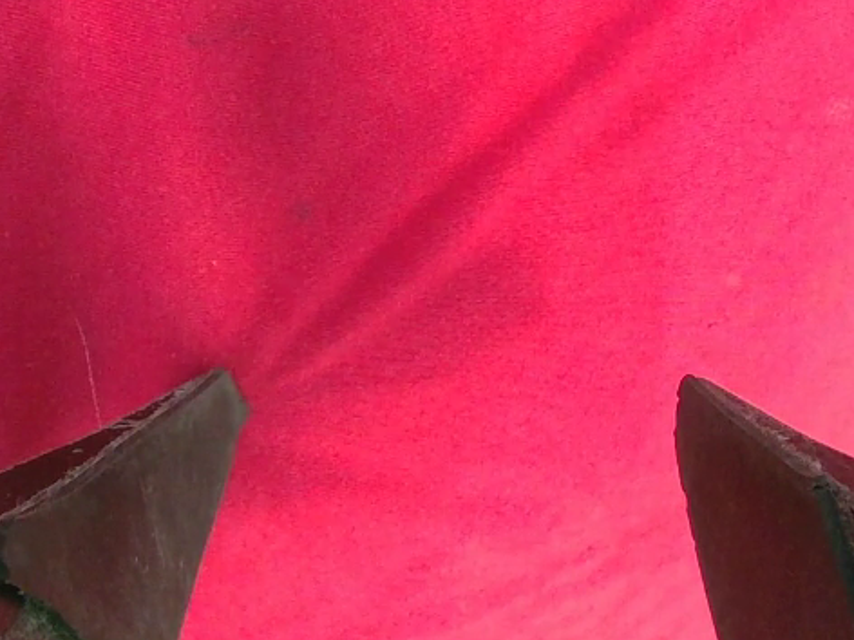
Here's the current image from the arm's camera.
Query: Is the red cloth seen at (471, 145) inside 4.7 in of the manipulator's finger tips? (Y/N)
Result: Y
